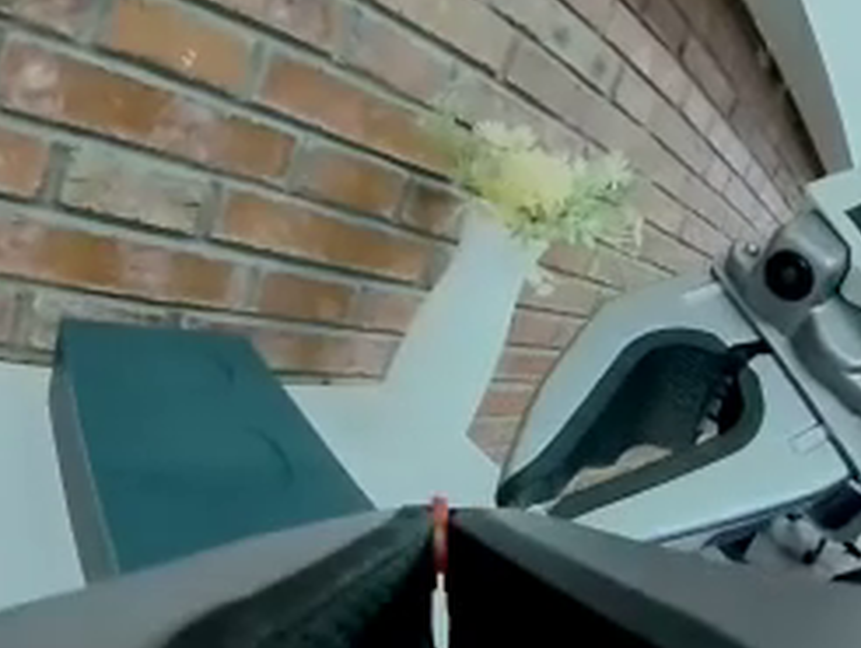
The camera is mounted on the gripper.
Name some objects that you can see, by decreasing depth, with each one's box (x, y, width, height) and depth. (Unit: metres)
- white vase: [385, 203, 157, 231]; 0.467 m
- yellow flower bouquet: [444, 116, 200, 133]; 0.411 m
- teal box: [49, 322, 325, 259]; 0.273 m

